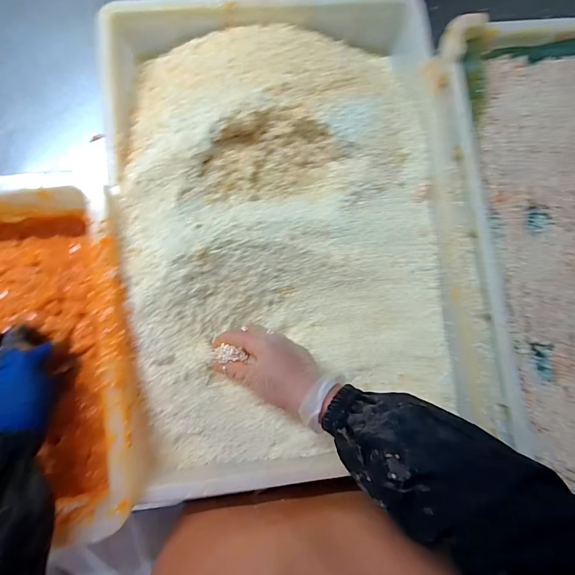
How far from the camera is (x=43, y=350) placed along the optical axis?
0.437 metres

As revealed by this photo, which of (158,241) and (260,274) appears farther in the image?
(260,274)

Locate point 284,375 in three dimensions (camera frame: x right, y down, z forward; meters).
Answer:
(-0.003, 0.093, 0.398)

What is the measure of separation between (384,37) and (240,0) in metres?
0.213

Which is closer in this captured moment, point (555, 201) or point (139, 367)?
point (139, 367)

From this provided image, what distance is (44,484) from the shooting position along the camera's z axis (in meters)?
0.370

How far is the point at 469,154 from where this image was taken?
433mm

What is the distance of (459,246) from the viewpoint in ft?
1.537

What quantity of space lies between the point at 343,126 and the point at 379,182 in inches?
3.38

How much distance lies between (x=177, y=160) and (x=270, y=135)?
0.401 feet

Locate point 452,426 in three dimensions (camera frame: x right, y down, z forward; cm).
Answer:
(14.9, 12.5, 34.0)

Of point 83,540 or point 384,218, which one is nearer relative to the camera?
point 83,540

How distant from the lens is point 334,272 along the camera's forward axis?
0.532m

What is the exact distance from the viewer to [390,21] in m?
0.529

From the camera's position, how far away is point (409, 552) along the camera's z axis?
311mm

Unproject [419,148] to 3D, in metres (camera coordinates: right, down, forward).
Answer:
(0.177, -0.187, 0.498)

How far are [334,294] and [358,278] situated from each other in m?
0.042

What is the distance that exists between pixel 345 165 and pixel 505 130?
20.8 cm

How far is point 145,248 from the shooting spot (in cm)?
44.3

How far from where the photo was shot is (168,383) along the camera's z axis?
0.433 meters

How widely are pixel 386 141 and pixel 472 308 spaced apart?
241 millimetres
